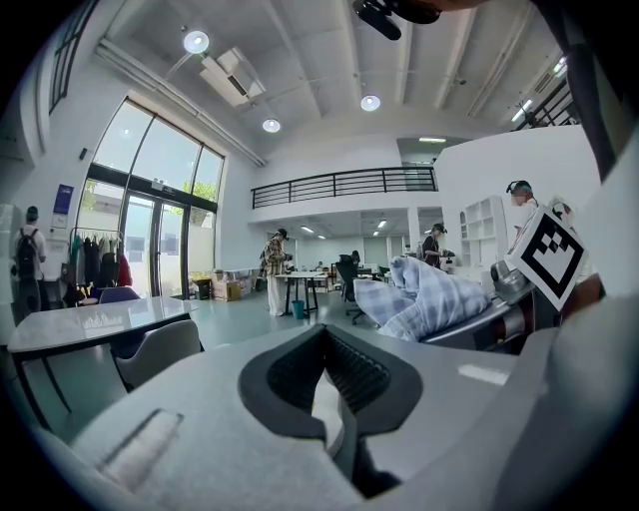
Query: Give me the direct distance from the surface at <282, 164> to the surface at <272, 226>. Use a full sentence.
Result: The real-world distance between the surface at <282, 164> and the surface at <272, 226> is approximately 251 cm.
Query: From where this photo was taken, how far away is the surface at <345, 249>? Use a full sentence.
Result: The surface at <345, 249> lies at roughly 733 cm from the camera.
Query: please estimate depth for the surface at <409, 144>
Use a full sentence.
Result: Judging by eye, the surface at <409, 144> is 440 cm from the camera.
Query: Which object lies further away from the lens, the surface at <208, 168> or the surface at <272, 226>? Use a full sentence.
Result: Of the surface at <208, 168> and the surface at <272, 226>, the one sitting further away is the surface at <272, 226>.
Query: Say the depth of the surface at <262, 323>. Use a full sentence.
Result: From the lens, the surface at <262, 323> is about 214 cm away.
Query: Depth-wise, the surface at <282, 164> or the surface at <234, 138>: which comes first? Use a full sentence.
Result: Checking the surface at <282, 164> against the surface at <234, 138>, the one with less depth is the surface at <234, 138>.
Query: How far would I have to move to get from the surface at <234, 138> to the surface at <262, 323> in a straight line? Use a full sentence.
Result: A string stretched from the surface at <234, 138> to the surface at <262, 323> would measure 506 cm.
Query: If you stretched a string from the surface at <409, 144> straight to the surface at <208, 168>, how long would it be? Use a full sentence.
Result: The distance from the surface at <409, 144> to the surface at <208, 168> is 690 cm.
